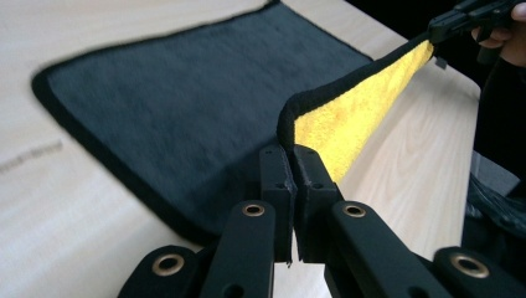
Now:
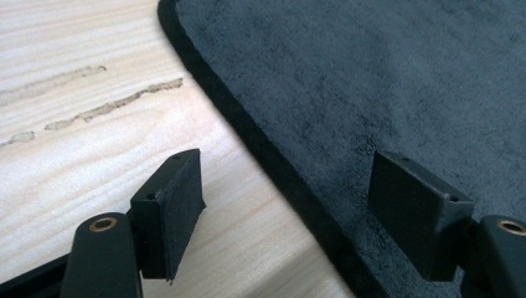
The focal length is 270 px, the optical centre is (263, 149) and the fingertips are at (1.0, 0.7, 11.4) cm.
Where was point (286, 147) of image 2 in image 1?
[149, 178]
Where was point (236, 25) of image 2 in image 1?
[103, 92]
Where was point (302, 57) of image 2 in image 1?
[157, 110]
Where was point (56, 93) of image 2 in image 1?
out of view
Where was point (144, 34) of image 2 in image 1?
[20, 106]
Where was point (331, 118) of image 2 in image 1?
[180, 151]
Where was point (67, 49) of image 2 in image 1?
out of view
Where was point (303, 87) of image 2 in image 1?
[158, 131]
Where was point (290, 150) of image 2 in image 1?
[152, 178]
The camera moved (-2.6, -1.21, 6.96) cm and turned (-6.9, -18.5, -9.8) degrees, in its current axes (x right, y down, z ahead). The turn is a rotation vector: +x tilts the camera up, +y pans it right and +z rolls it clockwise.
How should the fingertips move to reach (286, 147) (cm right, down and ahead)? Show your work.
Same point in image 1: (149, 178)
Lens distortion: small
With the camera's turn undone = (149, 178) rotated by (6.9, 18.5, 9.8) degrees = (242, 133)
Parallax in x = 242 − 286 = -44 px
Pixels from centre = 242 − 263 = -21 px
Depth = (focal length × move right − pixels from centre × move ahead) ÷ parallax = (270 × (-2.6) − (-21) × 6.96) ÷ (-44) = (-702 − (-146.16)) ÷ (-44) = -555.84 ÷ (-44) = 12.6 cm
Right of the camera = (x − centre x) × depth ÷ focal length = (286 − 263) × 12.6 ÷ 270 = 1.1 cm
Down from the camera = (y − centre y) × depth ÷ focal length = (147 − 149) × 12.6 ÷ 270 = -0.1 cm
Offset = (right, down, depth) − fingertips = (1.1, -0.1, 12.6) − (1.0, 0.7, 11.4) = (0.1, -0.8, 1.2) cm
Between the fingers? maybe
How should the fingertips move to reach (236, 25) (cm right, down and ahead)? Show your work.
Same point in image 1: (103, 92)
Lens distortion: small
With the camera's turn undone = (103, 92) rotated by (6.9, 18.5, 9.8) degrees = (214, 48)
Parallax in y = 48 − 25 = 23 px
Pixels from centre = 48 − 149 = -101 px
Depth = (focal length × move down − pixels from centre × move ahead) ÷ parallax = (270 × (-1.21) − (-101) × 6.96) ÷ 23 = (-326.7 − (-702.96)) ÷ 23 = 376.26 ÷ 23 = 16.4 cm
Right of the camera = (x − centre x) × depth ÷ focal length = (236 − 263) × 16.4 ÷ 270 = -1.6 cm
Down from the camera = (y − centre y) × depth ÷ focal length = (25 − 149) × 16.4 ÷ 270 = -7.5 cm
Offset = (right, down, depth) − fingertips = (-1.6, -7.5, 16.4) − (1.0, 0.7, 11.4) = (-2.6, -8.2, 5.0) cm
Between the fingers? no
